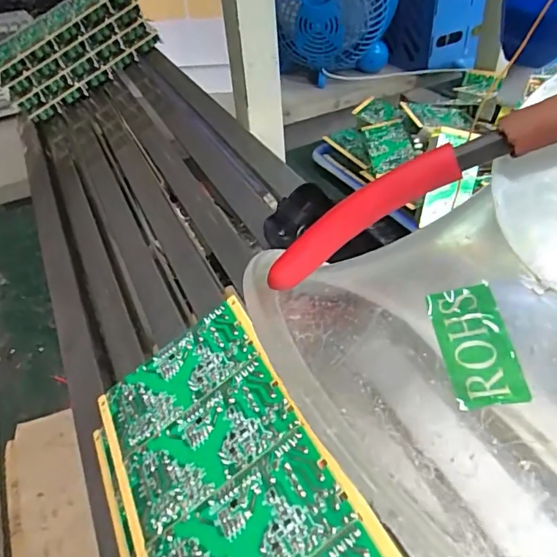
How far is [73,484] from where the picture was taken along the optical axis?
0.33m

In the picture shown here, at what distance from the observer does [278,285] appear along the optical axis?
143 mm

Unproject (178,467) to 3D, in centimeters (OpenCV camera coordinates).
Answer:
(-4.6, 8.7, 23.2)

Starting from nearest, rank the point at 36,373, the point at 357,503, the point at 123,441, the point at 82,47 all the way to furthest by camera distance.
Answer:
1. the point at 357,503
2. the point at 123,441
3. the point at 36,373
4. the point at 82,47

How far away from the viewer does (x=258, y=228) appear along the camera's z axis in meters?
0.38

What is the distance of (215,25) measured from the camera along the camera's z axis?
2.555ft

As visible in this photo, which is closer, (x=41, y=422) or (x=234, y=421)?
(x=234, y=421)

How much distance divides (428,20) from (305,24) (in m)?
0.22

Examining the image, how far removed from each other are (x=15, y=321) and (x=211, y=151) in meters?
0.25

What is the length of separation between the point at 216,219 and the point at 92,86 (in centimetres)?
42.7

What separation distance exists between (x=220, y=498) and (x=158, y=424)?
54 mm

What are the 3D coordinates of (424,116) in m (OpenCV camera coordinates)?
(0.159, -0.177, 0.525)

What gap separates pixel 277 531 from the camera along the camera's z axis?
198 millimetres

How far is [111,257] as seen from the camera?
43.4 centimetres

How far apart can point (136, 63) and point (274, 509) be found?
668mm

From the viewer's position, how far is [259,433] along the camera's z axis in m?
0.22

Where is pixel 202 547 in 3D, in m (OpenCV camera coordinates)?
(-0.031, 0.110, 0.207)

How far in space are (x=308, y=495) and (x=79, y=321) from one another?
10.09 inches

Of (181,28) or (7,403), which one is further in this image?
(181,28)

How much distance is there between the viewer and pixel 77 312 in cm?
39.4

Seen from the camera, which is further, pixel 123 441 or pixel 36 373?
pixel 36 373

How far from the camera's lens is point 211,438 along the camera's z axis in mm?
233

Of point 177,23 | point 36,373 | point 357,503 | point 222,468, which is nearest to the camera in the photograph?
point 357,503
